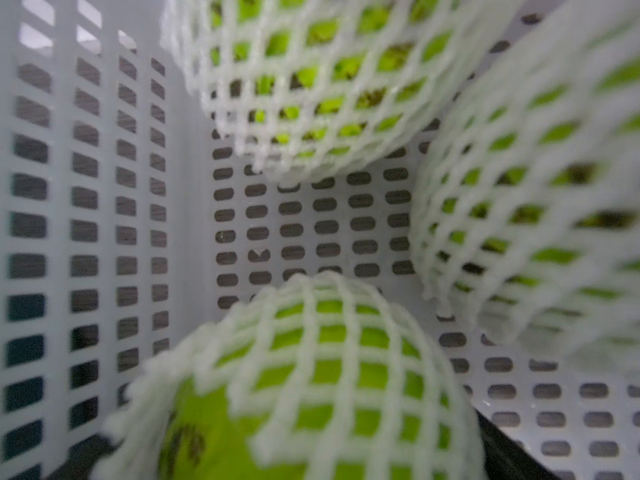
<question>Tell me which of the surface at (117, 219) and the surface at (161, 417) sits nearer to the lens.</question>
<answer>surface at (161, 417)</answer>
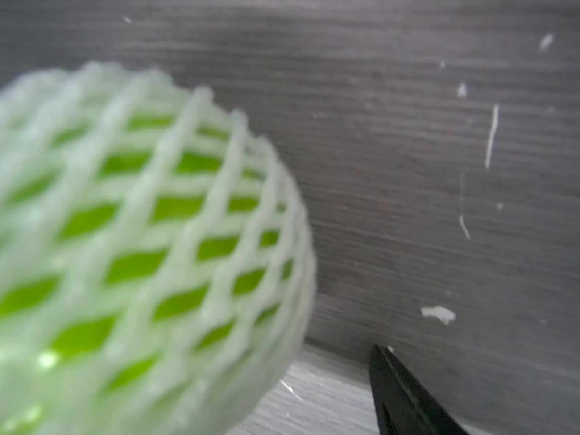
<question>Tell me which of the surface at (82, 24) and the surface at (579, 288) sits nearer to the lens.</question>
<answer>surface at (579, 288)</answer>
